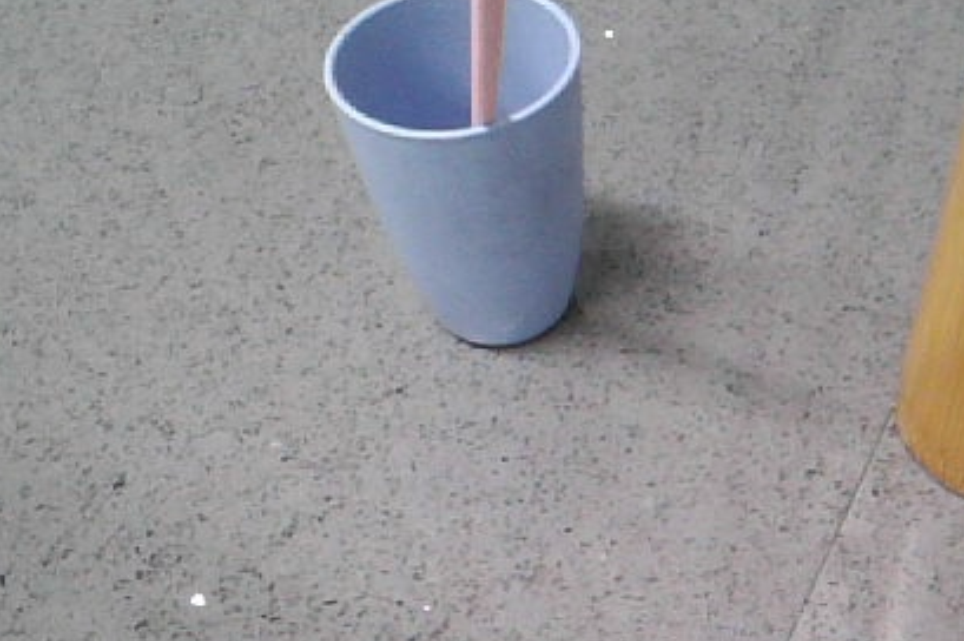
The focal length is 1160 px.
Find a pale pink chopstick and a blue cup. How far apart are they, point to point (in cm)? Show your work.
Pale pink chopstick: at (482, 76), depth ≈ 32.1 cm
Blue cup: at (477, 201), depth ≈ 35.5 cm
Difference across the image ≈ 2.6 cm
Depth difference = 35.5 − 32.1 = 3.4 cm
Distance = √(difference across the image² + depth difference²) = √(2.6² + 3.4²) = 4.3 cm
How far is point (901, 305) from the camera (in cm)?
43.7
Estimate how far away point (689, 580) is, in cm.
37.1
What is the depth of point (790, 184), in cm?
47.7
